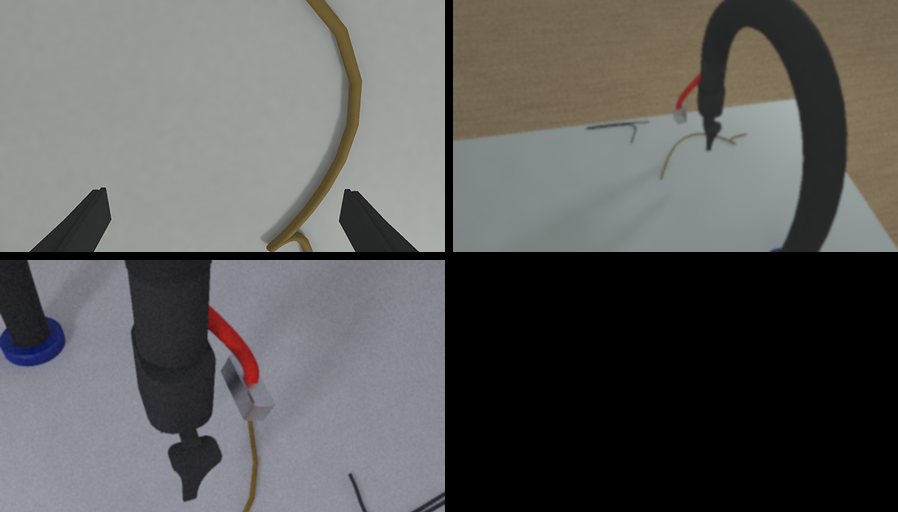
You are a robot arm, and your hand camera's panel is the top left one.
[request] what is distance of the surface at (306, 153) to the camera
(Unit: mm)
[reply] ~176 millimeters
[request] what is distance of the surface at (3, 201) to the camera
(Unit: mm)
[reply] ~194 millimeters
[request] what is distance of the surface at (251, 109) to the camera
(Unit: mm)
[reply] ~166 millimeters
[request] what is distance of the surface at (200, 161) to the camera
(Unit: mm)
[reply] ~180 millimeters
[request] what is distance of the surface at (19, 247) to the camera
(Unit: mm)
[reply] ~211 millimeters
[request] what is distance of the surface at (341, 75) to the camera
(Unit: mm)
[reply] ~157 millimeters
